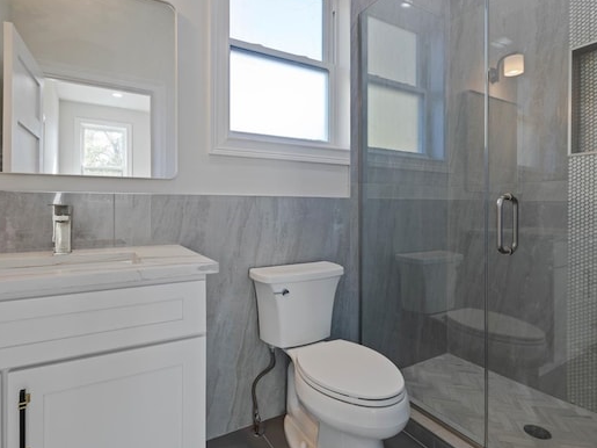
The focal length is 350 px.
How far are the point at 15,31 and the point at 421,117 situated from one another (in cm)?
184

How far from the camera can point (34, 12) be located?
123 centimetres

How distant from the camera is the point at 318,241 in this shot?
184cm

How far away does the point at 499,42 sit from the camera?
182cm

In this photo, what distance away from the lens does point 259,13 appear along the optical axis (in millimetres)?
1708

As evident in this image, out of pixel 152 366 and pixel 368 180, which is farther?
pixel 368 180

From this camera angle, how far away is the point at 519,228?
177 cm

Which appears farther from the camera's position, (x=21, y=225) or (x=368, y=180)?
(x=368, y=180)

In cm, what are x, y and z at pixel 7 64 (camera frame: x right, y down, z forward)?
(-99, -55, 118)

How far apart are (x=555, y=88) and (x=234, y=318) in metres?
1.92

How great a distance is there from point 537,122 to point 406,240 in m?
0.88

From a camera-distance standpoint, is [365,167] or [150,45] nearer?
[150,45]

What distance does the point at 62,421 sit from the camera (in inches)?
33.4

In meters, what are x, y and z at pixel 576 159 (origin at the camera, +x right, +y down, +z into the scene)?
(1.31, -0.30, 1.61)

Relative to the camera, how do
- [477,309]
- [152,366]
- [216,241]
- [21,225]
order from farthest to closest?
[477,309] → [216,241] → [21,225] → [152,366]

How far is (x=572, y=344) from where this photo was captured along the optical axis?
164cm

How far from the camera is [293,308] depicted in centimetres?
153

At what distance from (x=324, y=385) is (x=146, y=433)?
1.80ft

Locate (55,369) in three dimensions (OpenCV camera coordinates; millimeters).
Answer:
(-572, 342, 832)

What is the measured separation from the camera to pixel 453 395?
1.74 m

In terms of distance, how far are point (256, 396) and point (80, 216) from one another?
3.63ft

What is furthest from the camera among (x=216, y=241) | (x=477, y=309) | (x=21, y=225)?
(x=477, y=309)

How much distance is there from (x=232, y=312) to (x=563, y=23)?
2.16m
